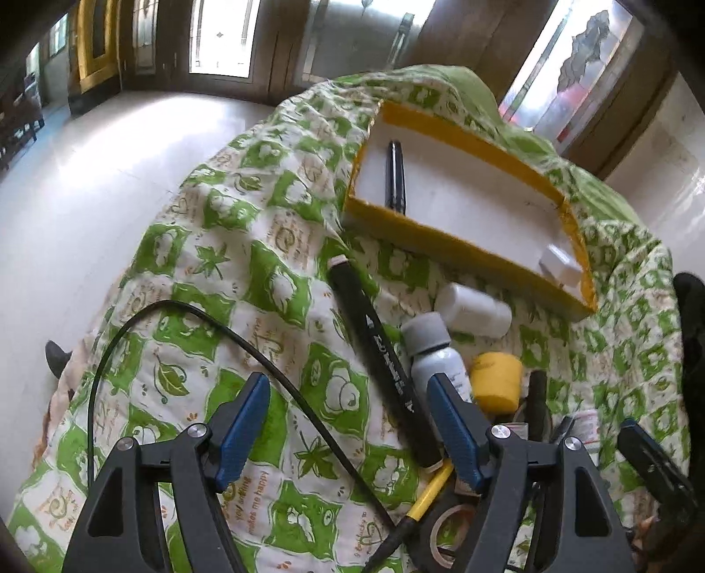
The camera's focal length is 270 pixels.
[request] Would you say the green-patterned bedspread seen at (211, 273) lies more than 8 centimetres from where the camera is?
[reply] yes
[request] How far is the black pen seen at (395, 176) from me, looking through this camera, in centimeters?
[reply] ~22.9 centimetres
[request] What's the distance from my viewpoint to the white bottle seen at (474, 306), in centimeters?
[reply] ~17.6 centimetres
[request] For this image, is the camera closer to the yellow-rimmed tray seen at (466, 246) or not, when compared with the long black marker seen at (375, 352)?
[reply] no
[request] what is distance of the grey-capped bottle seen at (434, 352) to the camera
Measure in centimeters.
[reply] ~15.6 centimetres
